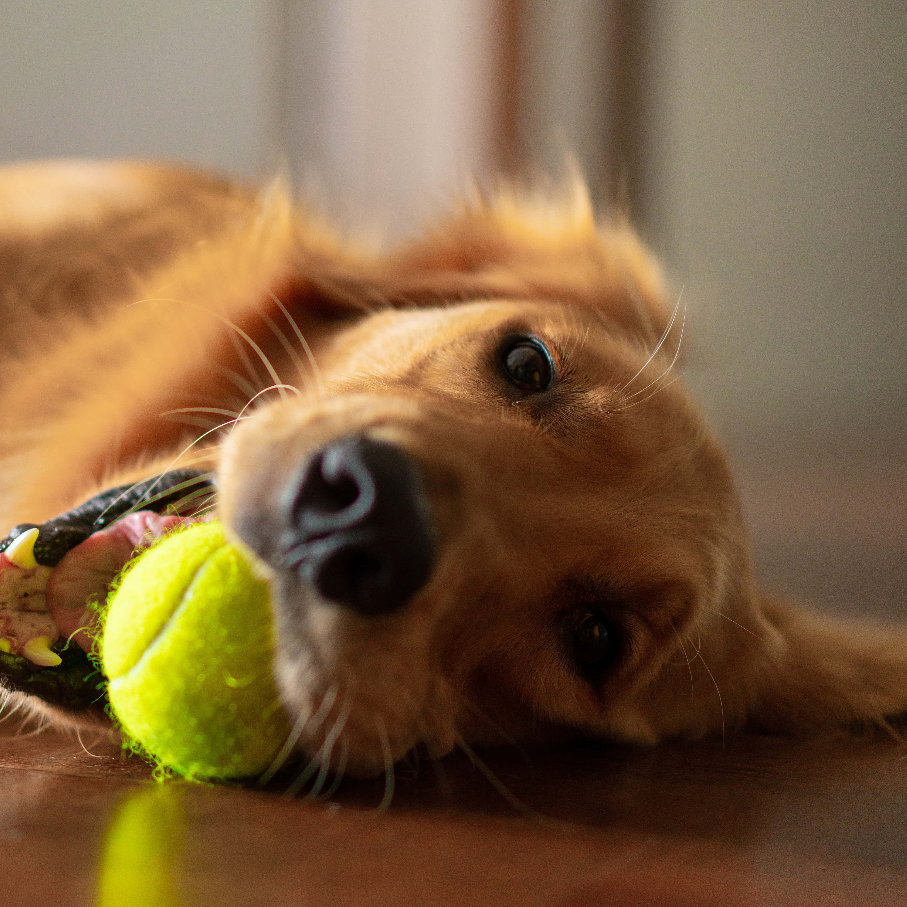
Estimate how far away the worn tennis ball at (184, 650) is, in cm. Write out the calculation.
Opposite edges: (195, 524), (195, 779)
True size ≈ 6.7 cm
Apparent size = 779 - 524 = 255 px
Focal length ≈ 2150 px
Depth = focal length × true size / apparent size = 2150 × 6.7 / 255 = 56.5 cm
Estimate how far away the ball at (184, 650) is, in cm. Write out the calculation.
Opposite edges: (195, 524), (195, 777)
True size ≈ 6.6 cm
Apparent size = 777 - 524 = 253 px
Depth = focal length × true size / apparent size = 2150 × 6.6 / 253 = 56.1 cm
